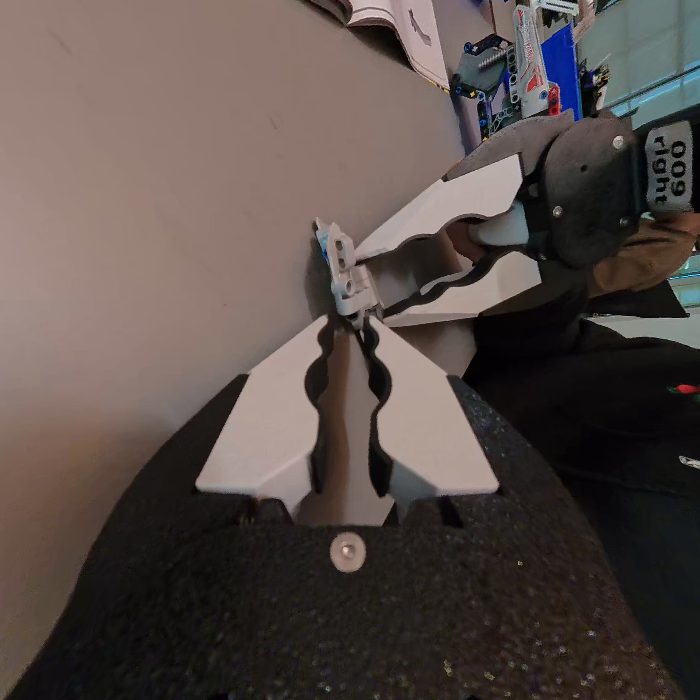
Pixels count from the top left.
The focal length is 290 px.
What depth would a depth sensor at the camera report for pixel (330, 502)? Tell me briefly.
That's 15.2 centimetres.
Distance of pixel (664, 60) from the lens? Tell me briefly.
It's roughly 426.7 centimetres from the lens.
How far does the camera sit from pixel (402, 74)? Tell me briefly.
24.2 centimetres.
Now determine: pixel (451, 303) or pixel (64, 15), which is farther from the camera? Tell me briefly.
Pixel (451, 303) lies farther out.
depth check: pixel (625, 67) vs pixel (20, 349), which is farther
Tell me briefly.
Pixel (625, 67) lies farther out.
